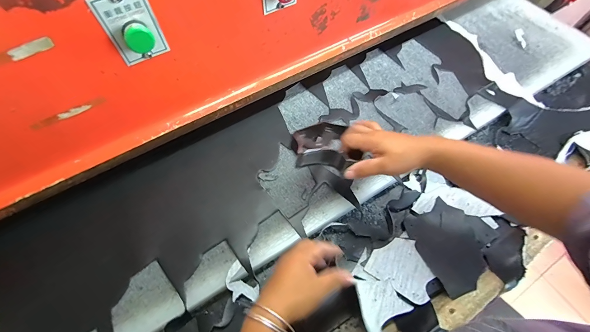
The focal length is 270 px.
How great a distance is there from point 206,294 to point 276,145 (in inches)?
11.45

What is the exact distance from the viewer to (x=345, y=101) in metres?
0.604

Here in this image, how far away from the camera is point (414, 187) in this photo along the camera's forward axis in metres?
0.547

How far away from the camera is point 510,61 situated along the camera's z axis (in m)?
0.671

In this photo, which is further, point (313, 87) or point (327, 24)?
point (313, 87)

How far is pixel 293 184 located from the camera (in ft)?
1.668

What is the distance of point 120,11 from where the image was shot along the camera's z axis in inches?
12.71

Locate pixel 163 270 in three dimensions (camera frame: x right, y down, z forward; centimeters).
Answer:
(-20.8, 16.5, 43.5)

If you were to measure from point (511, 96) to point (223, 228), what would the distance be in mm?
680

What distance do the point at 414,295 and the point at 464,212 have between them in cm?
18.2

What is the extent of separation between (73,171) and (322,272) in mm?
422

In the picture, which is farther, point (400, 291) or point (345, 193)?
point (345, 193)

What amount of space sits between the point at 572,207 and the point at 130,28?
21.88 inches

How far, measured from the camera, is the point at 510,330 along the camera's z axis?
0.235m

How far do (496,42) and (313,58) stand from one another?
1.675 feet

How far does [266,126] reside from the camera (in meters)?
0.584

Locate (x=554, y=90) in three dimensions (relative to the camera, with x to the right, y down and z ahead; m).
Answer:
(0.635, -0.186, 0.672)

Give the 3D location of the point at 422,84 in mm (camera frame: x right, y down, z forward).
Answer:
(294, -187, 633)

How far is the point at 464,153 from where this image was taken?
0.351m

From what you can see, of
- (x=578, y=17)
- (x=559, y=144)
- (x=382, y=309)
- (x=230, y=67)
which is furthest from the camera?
(x=578, y=17)

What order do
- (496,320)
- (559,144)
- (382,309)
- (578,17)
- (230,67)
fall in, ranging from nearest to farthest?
1. (496,320)
2. (382,309)
3. (230,67)
4. (559,144)
5. (578,17)

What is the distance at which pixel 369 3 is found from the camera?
1.795 ft

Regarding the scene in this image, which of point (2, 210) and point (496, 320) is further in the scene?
point (2, 210)
